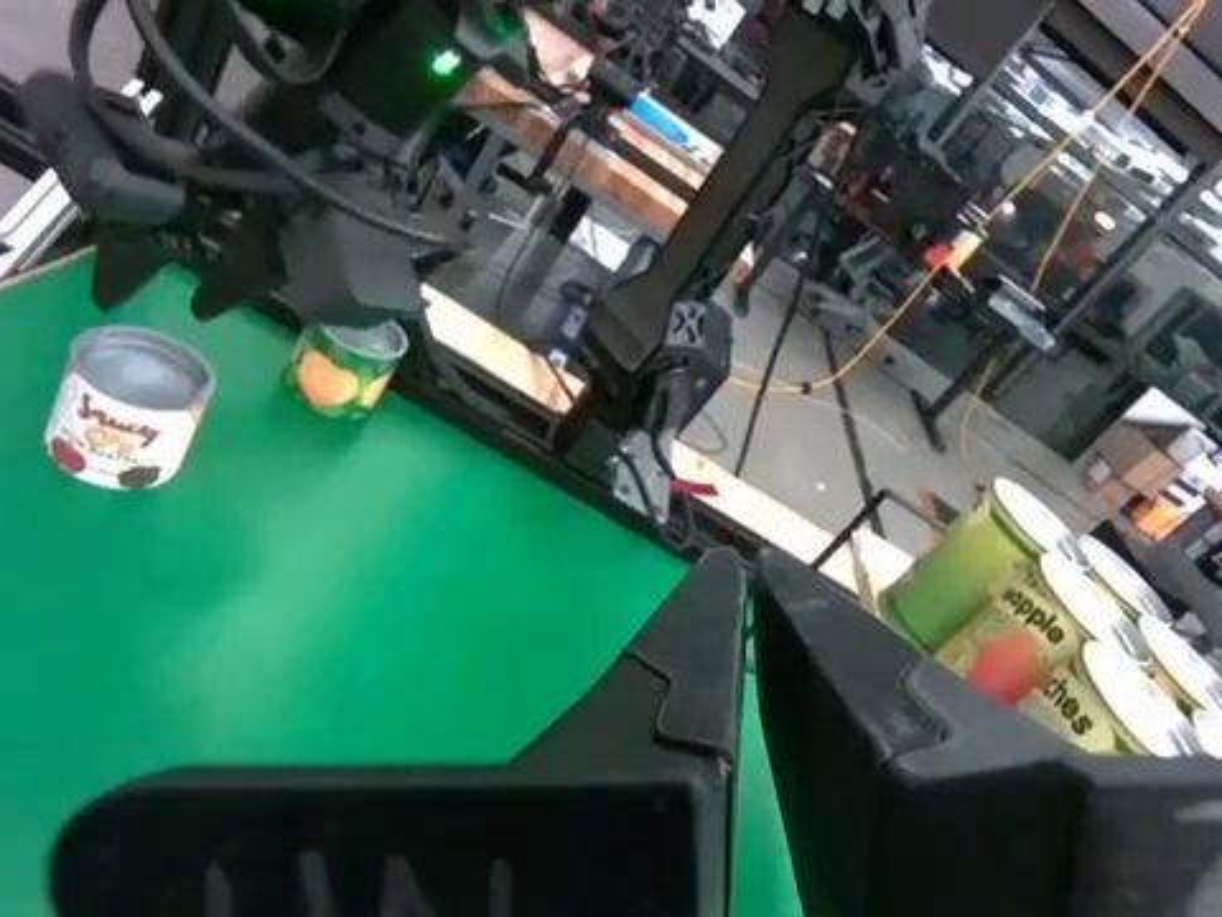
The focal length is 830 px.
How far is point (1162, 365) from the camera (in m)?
4.561
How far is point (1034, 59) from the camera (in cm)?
405.6
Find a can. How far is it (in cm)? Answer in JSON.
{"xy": [138, 380], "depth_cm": 40.6}
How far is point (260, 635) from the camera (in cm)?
40.7
